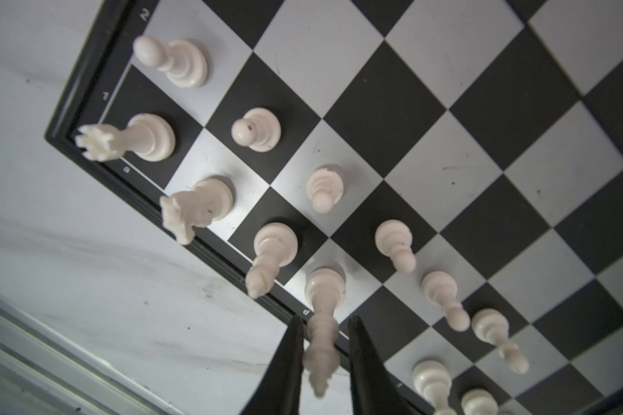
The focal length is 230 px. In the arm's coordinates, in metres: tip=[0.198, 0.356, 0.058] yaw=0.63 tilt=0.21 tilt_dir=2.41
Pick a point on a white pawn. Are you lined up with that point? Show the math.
White pawn: pixel (176, 58)
Going straight down, the gripper lands at: (320, 329)
Offset right in the image ≈ -0.051 m
Offset up in the image ≈ 0.097 m
Image right, in the arm's axes = (cos(yaw), sin(yaw)) = (cos(0.63), sin(0.63)) = (0.808, 0.589)
Image up, in the arm's axes = (-sin(yaw), cos(yaw)) = (-0.589, 0.808)
Move = offset right × image right + offset up × image up = -0.051 × (0.808, 0.589) + 0.097 × (-0.589, 0.808) = (-0.098, 0.048) m
Goal = tip + move = (0.198, 0.356) + (-0.098, 0.048) = (0.100, 0.404) m
Distance to move = √((-0.098)² + 0.048²) = 0.109 m
Lined up (within 0.02 m)? 0.109 ≥ 0.02, so no
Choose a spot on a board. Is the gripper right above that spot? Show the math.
Board: pixel (481, 114)
Going straight down, the gripper lands at: (320, 329)
Offset right in the image ≈ 0.064 m
Offset up in the image ≈ 0.079 m
Image right, in the arm's axes = (cos(yaw), sin(yaw)) = (cos(0.63), sin(0.63)) = (0.808, 0.589)
Image up, in the arm's axes = (-sin(yaw), cos(yaw)) = (-0.589, 0.808)
Move = offset right × image right + offset up × image up = 0.064 × (0.808, 0.589) + 0.079 × (-0.589, 0.808) = (0.005, 0.102) m
Goal = tip + move = (0.198, 0.356) + (0.005, 0.102) = (0.203, 0.458) m
Distance to move = √(0.005² + 0.102²) = 0.102 m
Lined up (within 0.02 m)? 0.102 ≥ 0.02, so no
